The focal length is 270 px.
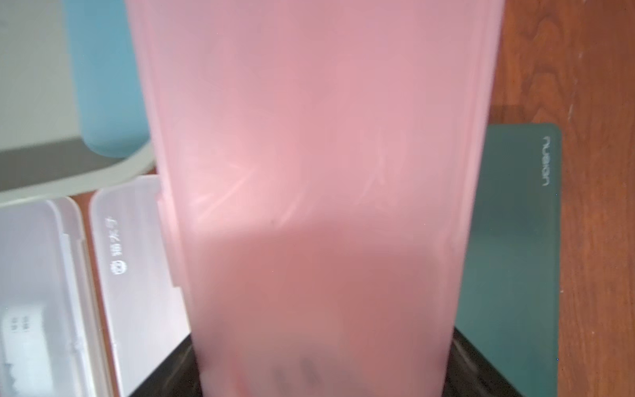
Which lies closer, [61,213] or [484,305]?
[484,305]

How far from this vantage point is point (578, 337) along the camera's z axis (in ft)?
0.62

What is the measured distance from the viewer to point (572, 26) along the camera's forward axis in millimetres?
174

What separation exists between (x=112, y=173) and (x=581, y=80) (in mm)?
300

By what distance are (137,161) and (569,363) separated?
310 millimetres

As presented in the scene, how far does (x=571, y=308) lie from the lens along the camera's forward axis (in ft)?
0.62

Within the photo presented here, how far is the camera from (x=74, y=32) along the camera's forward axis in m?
0.18

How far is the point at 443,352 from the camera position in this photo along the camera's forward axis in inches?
3.03

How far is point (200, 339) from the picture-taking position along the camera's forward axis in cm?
7.5

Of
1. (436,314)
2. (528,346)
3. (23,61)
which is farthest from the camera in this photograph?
(23,61)

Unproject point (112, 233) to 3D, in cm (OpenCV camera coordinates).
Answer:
(-15.3, 2.4, 20.6)

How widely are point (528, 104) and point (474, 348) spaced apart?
0.18 meters

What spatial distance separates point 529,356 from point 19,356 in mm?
365

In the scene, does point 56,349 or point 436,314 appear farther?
point 56,349

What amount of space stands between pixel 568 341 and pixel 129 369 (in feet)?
1.08

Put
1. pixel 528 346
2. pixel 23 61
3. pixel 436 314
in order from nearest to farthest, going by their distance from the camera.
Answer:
pixel 436 314 → pixel 528 346 → pixel 23 61

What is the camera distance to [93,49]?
0.590 ft

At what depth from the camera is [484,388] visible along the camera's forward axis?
65 mm

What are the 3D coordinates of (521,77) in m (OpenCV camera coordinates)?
(0.145, -0.080, 0.179)

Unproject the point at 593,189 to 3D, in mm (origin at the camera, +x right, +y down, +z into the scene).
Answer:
(197, -6, 181)

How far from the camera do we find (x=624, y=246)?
182mm

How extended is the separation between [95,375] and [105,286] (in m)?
0.07
